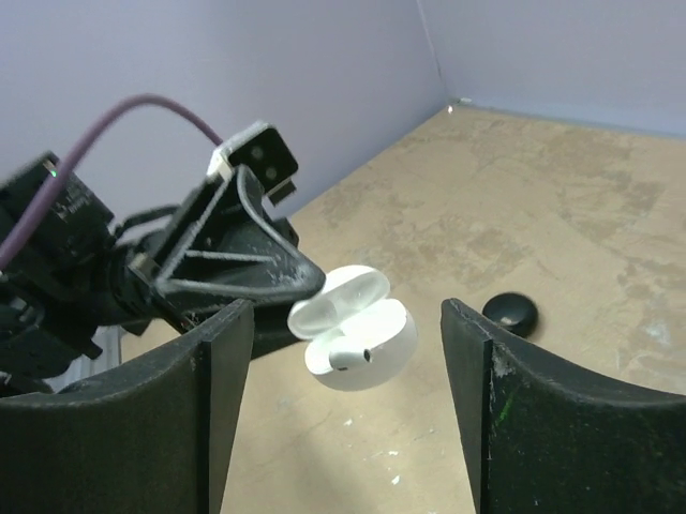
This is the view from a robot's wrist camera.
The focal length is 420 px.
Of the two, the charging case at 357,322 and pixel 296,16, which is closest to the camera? Depth-wise, of the charging case at 357,322 and pixel 296,16, the nearer is the charging case at 357,322.
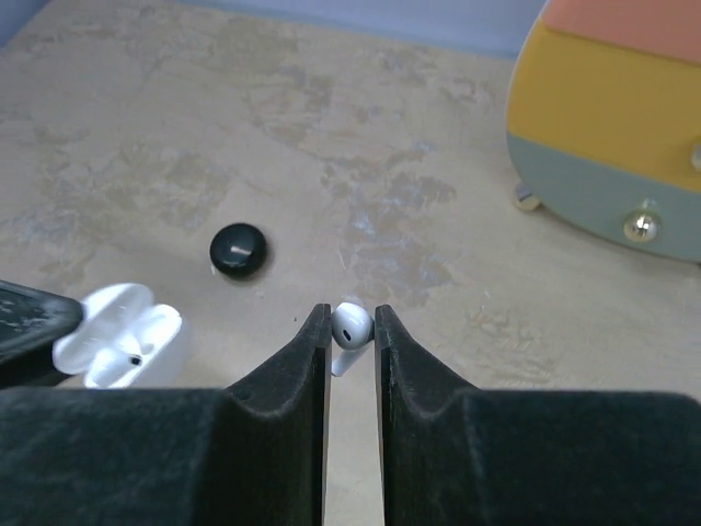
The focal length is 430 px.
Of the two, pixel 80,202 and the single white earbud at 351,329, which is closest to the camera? Depth-wise, of pixel 80,202 and the single white earbud at 351,329, the nearer is the single white earbud at 351,329.
